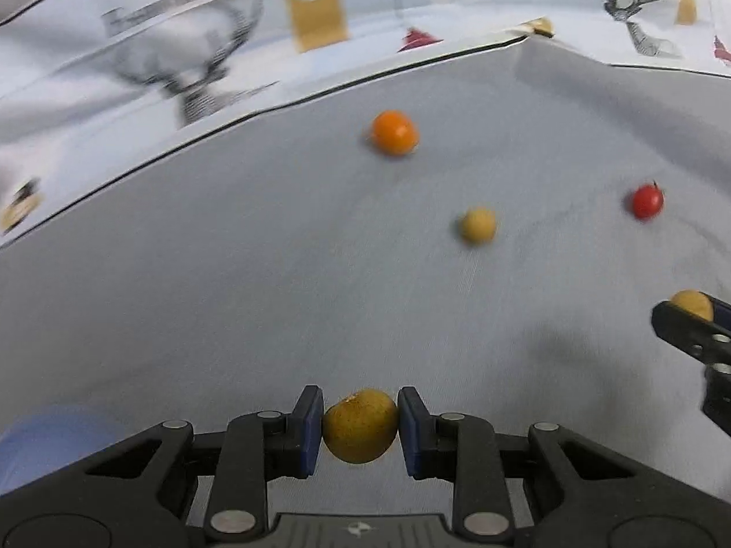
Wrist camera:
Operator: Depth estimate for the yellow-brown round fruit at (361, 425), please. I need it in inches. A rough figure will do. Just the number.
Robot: 5
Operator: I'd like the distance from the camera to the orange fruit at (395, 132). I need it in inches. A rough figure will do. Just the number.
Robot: 13
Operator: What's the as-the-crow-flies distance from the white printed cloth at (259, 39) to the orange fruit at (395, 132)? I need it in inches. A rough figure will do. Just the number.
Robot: 9
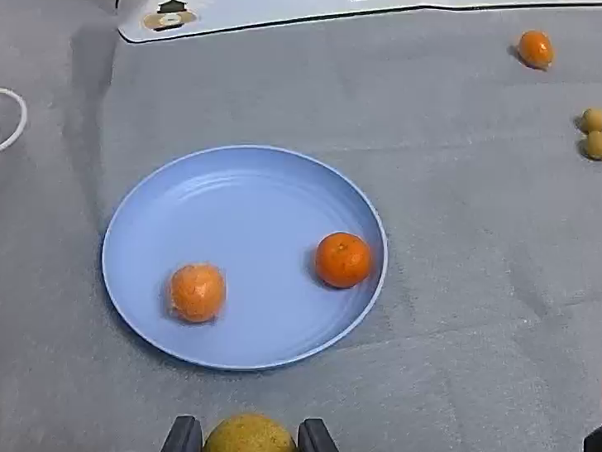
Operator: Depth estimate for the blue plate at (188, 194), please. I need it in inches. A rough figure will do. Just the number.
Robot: 19
